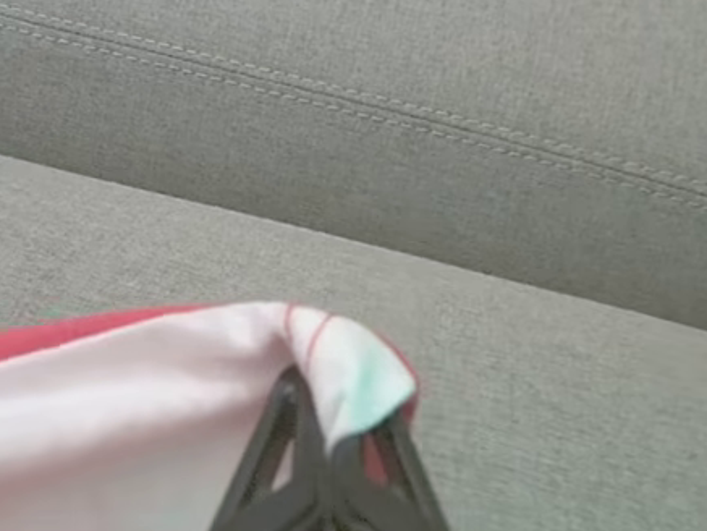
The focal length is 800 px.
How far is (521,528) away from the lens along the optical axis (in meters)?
0.171

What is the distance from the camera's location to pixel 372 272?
236 millimetres

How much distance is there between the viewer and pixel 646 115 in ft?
1.125

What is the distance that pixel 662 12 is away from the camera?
37.8 cm

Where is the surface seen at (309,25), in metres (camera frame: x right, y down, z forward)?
(-0.020, -0.106, 0.360)

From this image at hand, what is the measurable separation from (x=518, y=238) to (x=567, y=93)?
64 mm

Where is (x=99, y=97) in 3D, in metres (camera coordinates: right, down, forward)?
(-0.116, -0.076, 0.363)

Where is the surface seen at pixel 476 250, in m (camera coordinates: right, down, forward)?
(0.054, -0.006, 0.353)

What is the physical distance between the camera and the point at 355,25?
14.19 inches

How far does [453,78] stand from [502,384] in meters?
0.182

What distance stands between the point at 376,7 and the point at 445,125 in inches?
2.66

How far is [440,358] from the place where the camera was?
210 millimetres

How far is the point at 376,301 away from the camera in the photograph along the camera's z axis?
8.81 inches

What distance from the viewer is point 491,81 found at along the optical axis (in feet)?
1.145

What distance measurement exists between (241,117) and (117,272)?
14.8 centimetres

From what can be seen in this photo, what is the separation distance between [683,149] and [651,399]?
0.529 feet

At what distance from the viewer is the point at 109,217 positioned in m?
0.243
